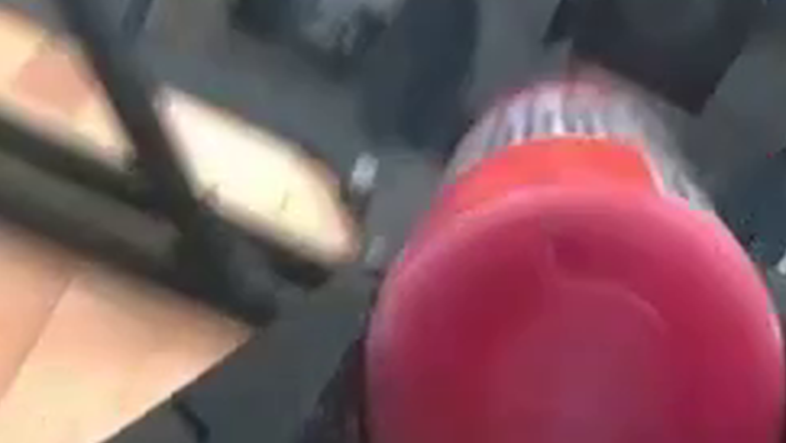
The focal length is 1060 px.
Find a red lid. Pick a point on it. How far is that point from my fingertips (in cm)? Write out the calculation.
Where the fingertips would meet: pixel (558, 349), depth ≈ 10.9 cm
Red lid: pixel (574, 360), depth ≈ 8.5 cm
Forward = object depth - fingertip depth = 8.5 - 10.9 = -2.4 cm
Right of the fingertips ≈ -0.1 cm
Down from the fingertips ≈ -0.3 cm
Total distance = √(forward² + right² + down²) = √((-2.4)² + (-0.1)² + (-0.3)²) = 2.4 cm
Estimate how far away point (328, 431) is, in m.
0.082
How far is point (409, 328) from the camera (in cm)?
8.6
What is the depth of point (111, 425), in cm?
49.1
